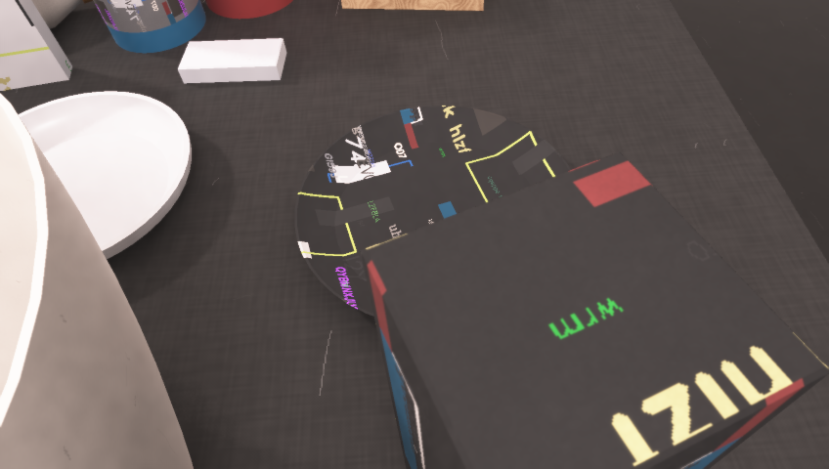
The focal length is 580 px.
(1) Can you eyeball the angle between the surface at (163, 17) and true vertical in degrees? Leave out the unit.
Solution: 0
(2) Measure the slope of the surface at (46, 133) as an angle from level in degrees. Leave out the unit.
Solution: 36
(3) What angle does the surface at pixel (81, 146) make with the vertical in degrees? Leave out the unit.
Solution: 90
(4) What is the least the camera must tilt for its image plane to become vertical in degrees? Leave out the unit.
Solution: 53
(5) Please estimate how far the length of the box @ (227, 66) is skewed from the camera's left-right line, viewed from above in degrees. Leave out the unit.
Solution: 0
